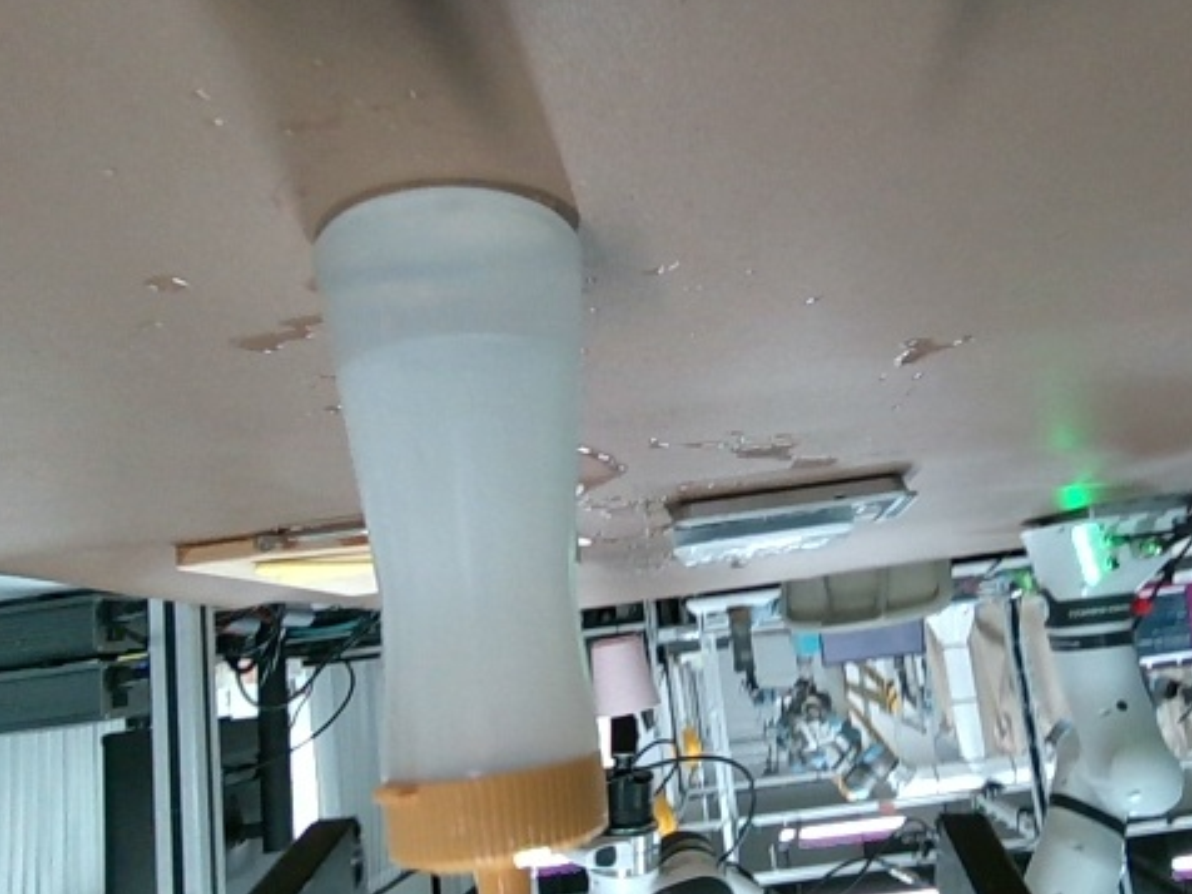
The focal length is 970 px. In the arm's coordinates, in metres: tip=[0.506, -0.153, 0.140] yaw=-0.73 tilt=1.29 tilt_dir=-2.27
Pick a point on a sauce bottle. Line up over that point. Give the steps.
Sauce bottle: at (462, 569)
Going straight down, the gripper lands at: (575, 45)
Gap right in the picture ≈ -0.043 m
Gap up in the picture ≈ -0.056 m
Picture right, in the arm's axes = (cos(yaw), sin(yaw)) = (cos(-0.73), sin(-0.73)) = (0.745, -0.667)
Picture up, in the arm's axes = (-sin(yaw), cos(yaw)) = (0.667, 0.745)
Move = gap right × picture right + gap up × picture up = -0.043 × (0.745, -0.667) + (-0.056) × (0.667, 0.745) = (-0.069, -0.013) m
Target = tip + move = (0.506, -0.153) + (-0.069, -0.013) = (0.437, -0.166) m
Length of the move = √((-0.069)² + (-0.013)²) = 0.070 m
Already lined up (within 0.02 m)? 0.070 ≥ 0.02, so no
